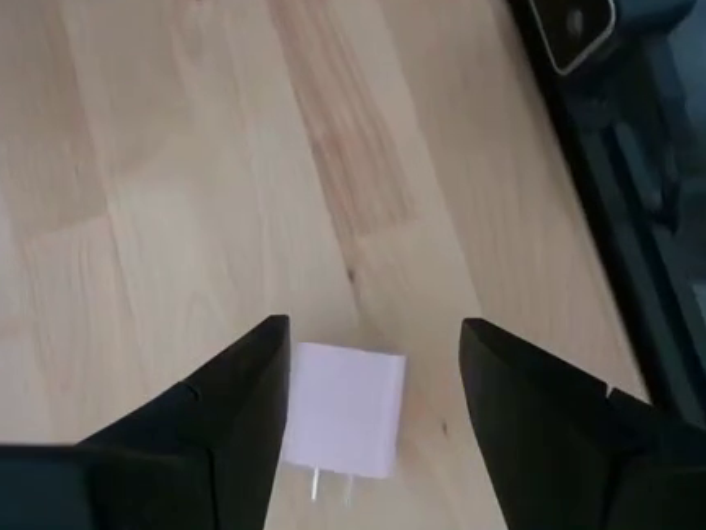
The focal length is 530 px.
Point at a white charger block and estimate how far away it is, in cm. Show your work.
Position in the image: (346, 380)
Endpoints: (336, 471), (350, 350)
Size in pixels = sqrt((350 - 336)**2 + (471 - 350)**2) = 122 px
Actual size ~ 4.2 cm
Distance from the camera = focal length * actual size / size in pixels = 530 * 4.2 / 122 = 18.2 cm
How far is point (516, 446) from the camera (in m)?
0.080
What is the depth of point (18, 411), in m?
0.228
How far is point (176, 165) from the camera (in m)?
0.231
